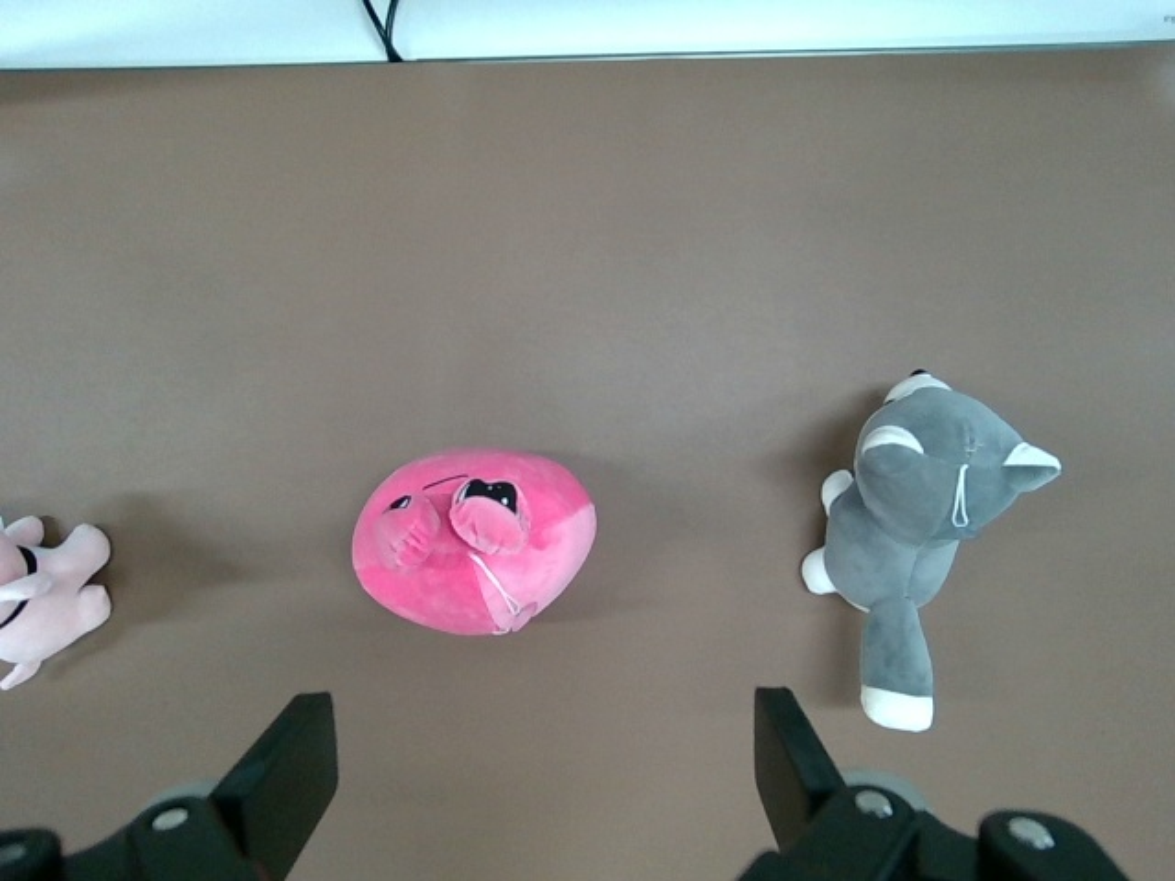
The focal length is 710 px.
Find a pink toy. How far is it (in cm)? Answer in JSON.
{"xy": [476, 544], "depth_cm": 46.6}
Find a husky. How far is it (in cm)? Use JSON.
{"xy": [918, 533], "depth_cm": 52.1}
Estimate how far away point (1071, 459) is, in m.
0.64
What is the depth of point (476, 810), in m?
0.64
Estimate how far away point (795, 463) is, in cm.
63.9
